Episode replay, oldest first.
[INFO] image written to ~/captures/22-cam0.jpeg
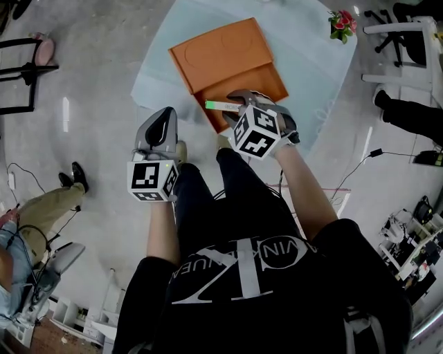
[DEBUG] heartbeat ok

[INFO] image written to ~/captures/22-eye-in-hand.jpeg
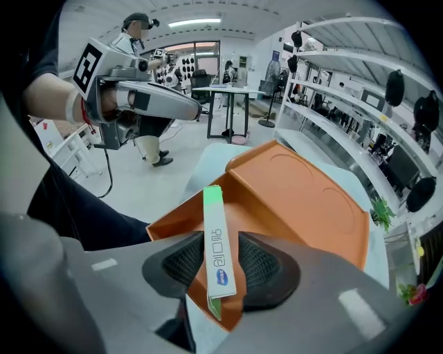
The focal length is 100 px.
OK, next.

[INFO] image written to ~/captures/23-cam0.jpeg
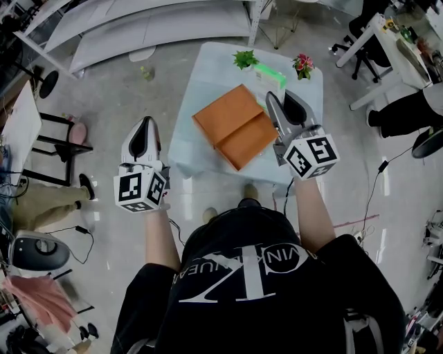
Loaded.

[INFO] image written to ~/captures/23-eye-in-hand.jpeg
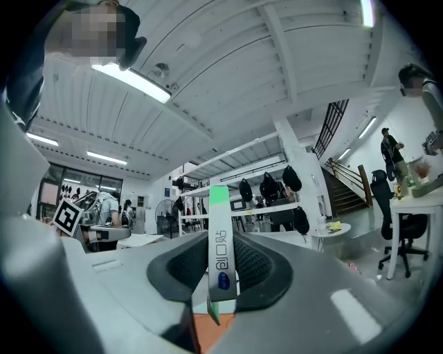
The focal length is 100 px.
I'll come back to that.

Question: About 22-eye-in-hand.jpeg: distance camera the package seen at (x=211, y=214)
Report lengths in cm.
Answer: 11 cm

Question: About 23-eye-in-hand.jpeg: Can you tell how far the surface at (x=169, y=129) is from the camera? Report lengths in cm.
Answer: 216 cm

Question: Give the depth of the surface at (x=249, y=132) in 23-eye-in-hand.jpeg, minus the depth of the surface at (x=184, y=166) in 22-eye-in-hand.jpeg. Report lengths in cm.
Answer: 85 cm

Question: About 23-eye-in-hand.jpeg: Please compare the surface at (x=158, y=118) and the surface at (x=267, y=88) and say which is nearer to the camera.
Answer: the surface at (x=267, y=88)

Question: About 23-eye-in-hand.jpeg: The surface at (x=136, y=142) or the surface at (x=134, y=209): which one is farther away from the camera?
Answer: the surface at (x=134, y=209)

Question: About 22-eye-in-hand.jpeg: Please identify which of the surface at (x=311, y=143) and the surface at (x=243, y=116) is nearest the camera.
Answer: the surface at (x=311, y=143)

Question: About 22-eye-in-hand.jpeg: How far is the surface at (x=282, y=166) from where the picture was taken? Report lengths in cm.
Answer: 15 cm

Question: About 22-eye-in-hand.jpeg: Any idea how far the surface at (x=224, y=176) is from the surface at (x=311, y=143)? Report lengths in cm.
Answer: 209 cm

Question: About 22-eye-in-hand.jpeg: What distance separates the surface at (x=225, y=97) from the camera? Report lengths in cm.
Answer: 311 cm

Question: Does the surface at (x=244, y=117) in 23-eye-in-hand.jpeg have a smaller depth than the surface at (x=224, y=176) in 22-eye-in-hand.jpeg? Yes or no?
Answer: no

